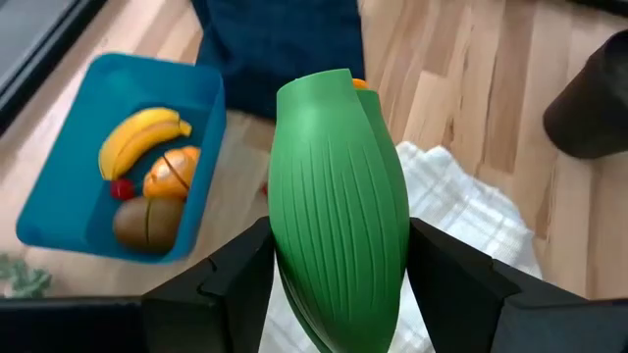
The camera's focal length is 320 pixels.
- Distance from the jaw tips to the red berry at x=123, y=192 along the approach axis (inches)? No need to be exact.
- 7 inches.
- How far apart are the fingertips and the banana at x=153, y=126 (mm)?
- 281 millimeters.
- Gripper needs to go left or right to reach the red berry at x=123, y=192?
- Left.
